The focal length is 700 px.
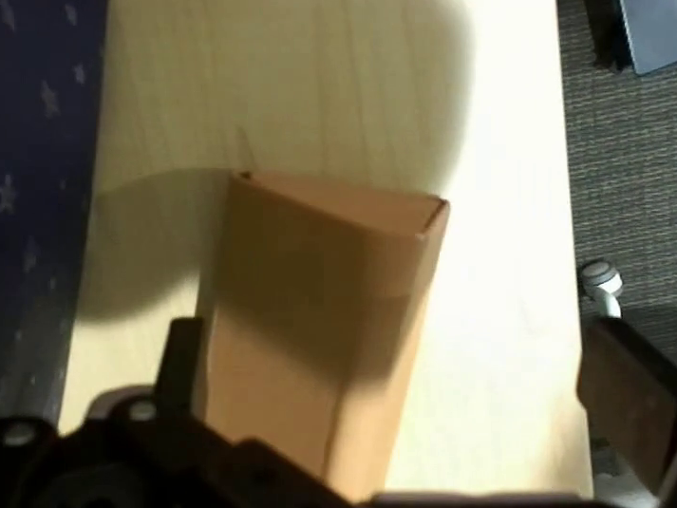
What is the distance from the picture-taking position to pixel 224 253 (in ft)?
0.708

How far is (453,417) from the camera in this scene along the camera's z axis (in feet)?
0.863

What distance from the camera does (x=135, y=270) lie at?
23.3 cm

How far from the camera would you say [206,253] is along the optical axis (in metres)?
0.234

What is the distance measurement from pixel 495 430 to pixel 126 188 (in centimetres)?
16.1

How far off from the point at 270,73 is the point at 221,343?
8.7cm

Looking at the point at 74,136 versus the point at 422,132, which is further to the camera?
the point at 422,132

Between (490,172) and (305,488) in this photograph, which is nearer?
(305,488)

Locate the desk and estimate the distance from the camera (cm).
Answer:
[329, 54], 22.1 cm

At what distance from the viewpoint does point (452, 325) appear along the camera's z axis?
0.828 ft

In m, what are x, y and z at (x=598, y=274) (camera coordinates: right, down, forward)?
(0.388, 0.033, 1.094)

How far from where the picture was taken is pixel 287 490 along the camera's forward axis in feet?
0.288

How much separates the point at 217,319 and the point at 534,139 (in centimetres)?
11.9

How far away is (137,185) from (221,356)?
63 mm

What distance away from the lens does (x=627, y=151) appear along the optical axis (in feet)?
3.490

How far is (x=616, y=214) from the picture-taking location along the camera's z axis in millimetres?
1091

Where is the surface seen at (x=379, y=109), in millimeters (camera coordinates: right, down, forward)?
(13, -46, 228)

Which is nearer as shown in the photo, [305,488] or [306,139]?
[305,488]
